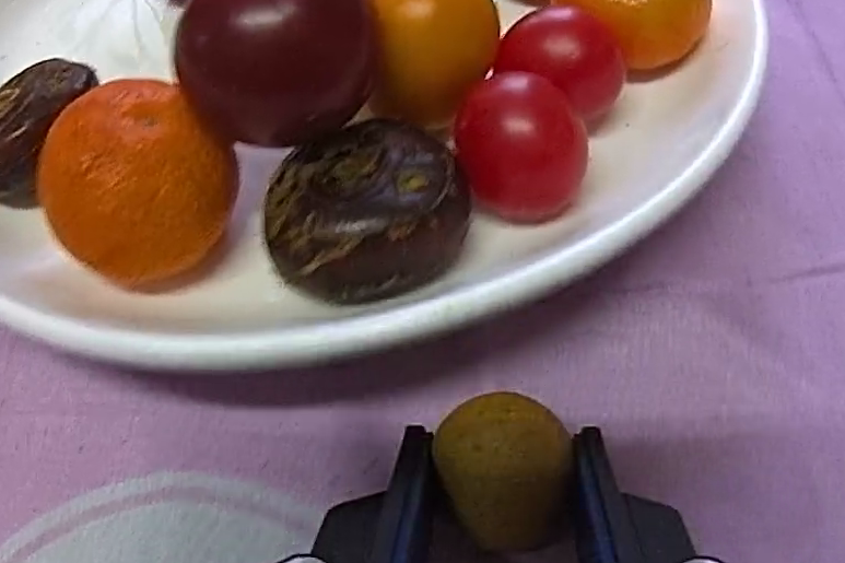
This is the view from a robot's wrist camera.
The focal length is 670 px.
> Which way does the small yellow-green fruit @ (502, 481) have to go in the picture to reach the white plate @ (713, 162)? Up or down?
up
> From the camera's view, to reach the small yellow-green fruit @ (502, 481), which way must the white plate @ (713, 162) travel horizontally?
left
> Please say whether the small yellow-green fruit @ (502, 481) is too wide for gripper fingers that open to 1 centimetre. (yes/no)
yes
